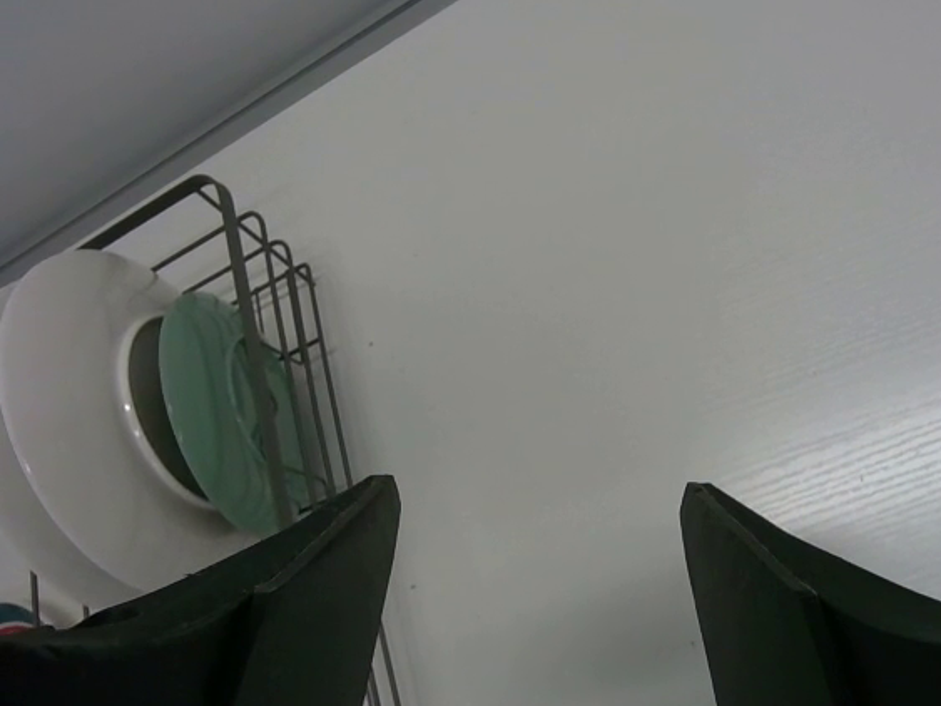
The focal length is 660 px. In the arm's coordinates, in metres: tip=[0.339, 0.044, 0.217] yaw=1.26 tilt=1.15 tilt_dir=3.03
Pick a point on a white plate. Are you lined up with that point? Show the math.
White plate: pixel (72, 318)
Where the gripper would land if it went straight down: (712, 538)
Offset right in the picture ~ -0.264 m
Offset up in the picture ~ 0.103 m
Picture right, in the arm's axes = (cos(yaw), sin(yaw)) = (cos(1.26), sin(1.26)) = (0.306, 0.952)
Picture up, in the arm's axes = (-sin(yaw), cos(yaw)) = (-0.952, 0.306)
Move = offset right * picture right + offset up * picture up = -0.264 * (0.306, 0.952) + 0.103 * (-0.952, 0.306) = (-0.179, -0.220) m
Target = tip + move = (0.339, 0.044) + (-0.179, -0.220) = (0.160, -0.176) m
Distance to move = sqrt((-0.179)**2 + (-0.220)**2) = 0.284 m
Lined up (within 0.02 m)? 0.284 >= 0.02, so no
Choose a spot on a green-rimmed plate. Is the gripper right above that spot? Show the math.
Green-rimmed plate: pixel (203, 340)
Where the gripper would land if it went straight down: (712, 538)
Offset right in the picture ~ -0.241 m
Offset up in the picture ~ 0.106 m
Picture right, in the arm's axes = (cos(yaw), sin(yaw)) = (cos(1.26), sin(1.26)) = (0.306, 0.952)
Picture up, in the arm's axes = (-sin(yaw), cos(yaw)) = (-0.952, 0.306)
Move = offset right * picture right + offset up * picture up = -0.241 * (0.306, 0.952) + 0.106 * (-0.952, 0.306) = (-0.175, -0.197) m
Target = tip + move = (0.339, 0.044) + (-0.175, -0.197) = (0.164, -0.153) m
Distance to move = sqrt((-0.175)**2 + (-0.197)**2) = 0.264 m
Lined up (within 0.02 m)? 0.264 >= 0.02, so no
